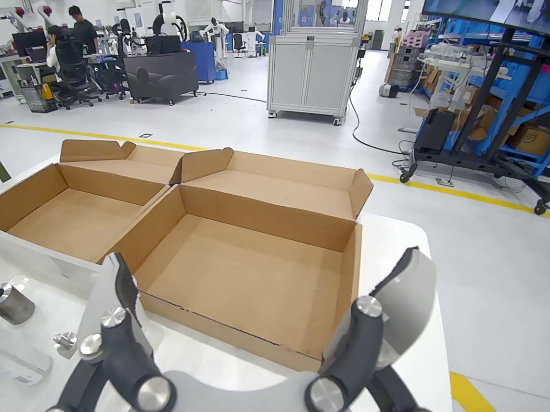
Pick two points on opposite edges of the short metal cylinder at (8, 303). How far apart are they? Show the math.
Actual size ≈ 4.1 cm
Edges: (0, 316), (18, 290)
Apparent size = √((18 − 0)² + (316 − 290)²) = 32 px
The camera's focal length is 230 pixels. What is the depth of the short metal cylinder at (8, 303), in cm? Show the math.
Distance from the camera = focal length × actual size ÷ apparent size = 230 × 4.1 ÷ 32 = 29.5 cm
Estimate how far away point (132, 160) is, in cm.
67.8
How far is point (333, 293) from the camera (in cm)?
33.3
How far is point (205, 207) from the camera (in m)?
0.441
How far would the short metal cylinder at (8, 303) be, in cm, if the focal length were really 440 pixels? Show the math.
Distance from the camera = focal length × actual size ÷ apparent size = 440 × 4.1 ÷ 32 = 56.4 cm
